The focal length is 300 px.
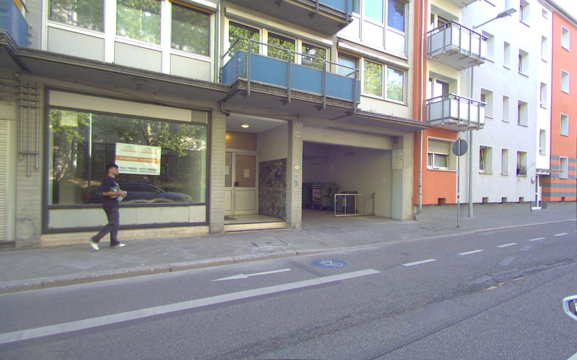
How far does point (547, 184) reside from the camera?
18.8m

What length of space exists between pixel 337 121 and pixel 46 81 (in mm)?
7981

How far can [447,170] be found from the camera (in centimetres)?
1345

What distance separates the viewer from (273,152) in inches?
410

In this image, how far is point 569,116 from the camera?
67.2 ft

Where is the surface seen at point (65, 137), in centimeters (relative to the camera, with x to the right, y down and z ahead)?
(-814, -156, 1072)

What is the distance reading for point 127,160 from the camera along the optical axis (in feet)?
23.9

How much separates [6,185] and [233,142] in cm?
633

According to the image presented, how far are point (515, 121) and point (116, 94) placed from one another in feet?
63.6

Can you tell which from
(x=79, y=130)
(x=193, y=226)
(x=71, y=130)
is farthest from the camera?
(x=79, y=130)

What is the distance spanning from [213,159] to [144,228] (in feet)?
7.95

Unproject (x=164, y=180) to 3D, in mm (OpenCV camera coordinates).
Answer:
(-7120, -88, 16657)

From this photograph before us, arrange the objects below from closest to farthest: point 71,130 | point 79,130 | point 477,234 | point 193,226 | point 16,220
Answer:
point 16,220
point 193,226
point 477,234
point 71,130
point 79,130

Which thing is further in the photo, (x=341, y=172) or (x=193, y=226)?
(x=341, y=172)

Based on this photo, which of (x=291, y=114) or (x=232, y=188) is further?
(x=232, y=188)

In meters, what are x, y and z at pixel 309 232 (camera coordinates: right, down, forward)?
(0.55, 1.44, 8.86)

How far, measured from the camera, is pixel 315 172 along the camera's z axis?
17.7 meters

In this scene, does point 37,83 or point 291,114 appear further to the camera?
point 291,114

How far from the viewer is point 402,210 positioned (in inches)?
478

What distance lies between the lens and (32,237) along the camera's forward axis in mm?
6258

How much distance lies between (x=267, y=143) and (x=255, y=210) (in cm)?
260

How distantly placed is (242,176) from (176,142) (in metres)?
3.50

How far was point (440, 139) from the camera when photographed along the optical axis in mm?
13600
